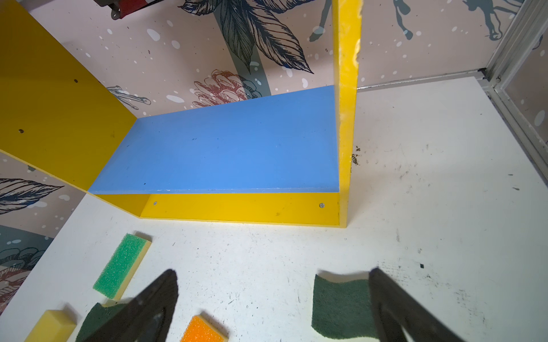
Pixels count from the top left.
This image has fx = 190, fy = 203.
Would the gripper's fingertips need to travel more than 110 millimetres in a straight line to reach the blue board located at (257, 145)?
yes
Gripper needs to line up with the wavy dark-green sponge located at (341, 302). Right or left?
right
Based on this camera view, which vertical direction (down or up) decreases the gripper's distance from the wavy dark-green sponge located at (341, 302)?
down
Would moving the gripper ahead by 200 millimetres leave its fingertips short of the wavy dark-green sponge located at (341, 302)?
no
